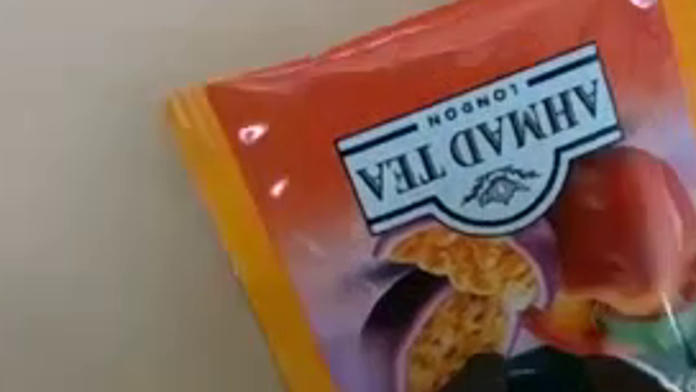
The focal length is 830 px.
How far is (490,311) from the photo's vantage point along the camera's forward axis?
0.10 m

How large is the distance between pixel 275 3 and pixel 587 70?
0.04 m

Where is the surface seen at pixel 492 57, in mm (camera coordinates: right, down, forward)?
(17, -16, 94)

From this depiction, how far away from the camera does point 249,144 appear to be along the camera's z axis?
0.304 feet

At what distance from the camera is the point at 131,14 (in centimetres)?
9.2

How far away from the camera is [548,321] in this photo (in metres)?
0.10

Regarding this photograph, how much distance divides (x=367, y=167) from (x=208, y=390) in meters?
0.03

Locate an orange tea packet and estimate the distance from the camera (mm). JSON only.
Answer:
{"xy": [484, 188], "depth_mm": 94}

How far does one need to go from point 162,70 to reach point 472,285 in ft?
0.14

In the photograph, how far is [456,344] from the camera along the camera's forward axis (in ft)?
0.31

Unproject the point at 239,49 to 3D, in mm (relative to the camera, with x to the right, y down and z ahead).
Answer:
(-11, -16, 93)

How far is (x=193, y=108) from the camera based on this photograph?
9.3cm

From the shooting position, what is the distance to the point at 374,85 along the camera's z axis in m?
0.09

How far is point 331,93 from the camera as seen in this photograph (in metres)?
0.09

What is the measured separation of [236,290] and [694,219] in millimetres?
55
